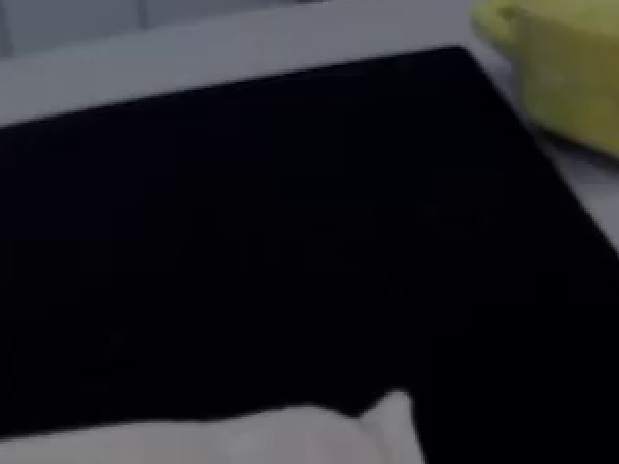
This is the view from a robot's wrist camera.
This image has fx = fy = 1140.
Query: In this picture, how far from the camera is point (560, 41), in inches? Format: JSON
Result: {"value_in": 26.2}
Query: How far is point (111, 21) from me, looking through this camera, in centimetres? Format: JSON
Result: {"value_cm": 352.5}
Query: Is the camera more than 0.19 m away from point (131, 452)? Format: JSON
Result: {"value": true}
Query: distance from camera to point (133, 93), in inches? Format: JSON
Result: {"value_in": 36.6}
